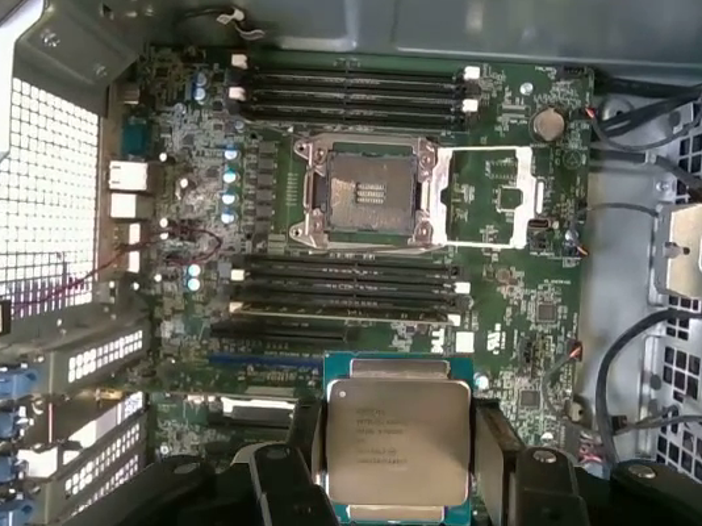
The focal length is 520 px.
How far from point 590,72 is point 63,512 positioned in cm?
40.1

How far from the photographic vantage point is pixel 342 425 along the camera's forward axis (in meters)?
0.16

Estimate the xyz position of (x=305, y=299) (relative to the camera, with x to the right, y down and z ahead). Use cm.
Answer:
(-3.0, 2.4, 34.5)

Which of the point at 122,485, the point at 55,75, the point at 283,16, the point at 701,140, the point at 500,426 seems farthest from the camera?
the point at 701,140

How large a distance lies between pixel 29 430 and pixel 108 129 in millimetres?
177

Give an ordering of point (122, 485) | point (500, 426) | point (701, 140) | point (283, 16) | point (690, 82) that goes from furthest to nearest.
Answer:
point (690, 82) > point (701, 140) > point (283, 16) > point (500, 426) > point (122, 485)

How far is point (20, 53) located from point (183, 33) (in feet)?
0.40

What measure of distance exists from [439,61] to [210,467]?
30.4cm

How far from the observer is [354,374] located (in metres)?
0.16

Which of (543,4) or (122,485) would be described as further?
(543,4)

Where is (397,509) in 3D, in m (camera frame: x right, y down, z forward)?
(0.014, 0.074, 0.157)

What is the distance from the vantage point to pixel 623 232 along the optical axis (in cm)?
35.8

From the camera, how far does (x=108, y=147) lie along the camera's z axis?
318 millimetres

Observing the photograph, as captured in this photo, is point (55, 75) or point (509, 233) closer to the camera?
point (55, 75)

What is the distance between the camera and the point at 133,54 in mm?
293

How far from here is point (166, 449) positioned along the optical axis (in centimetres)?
35.4

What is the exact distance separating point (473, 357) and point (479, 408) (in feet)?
0.67

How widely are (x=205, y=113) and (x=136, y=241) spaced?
9.5 centimetres

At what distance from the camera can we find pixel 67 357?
0.26 m

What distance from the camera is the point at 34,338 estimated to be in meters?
0.25

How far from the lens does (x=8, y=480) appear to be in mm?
237

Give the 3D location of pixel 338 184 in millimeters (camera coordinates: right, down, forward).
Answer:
(-8, -51, 342)

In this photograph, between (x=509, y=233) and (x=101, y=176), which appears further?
(x=509, y=233)
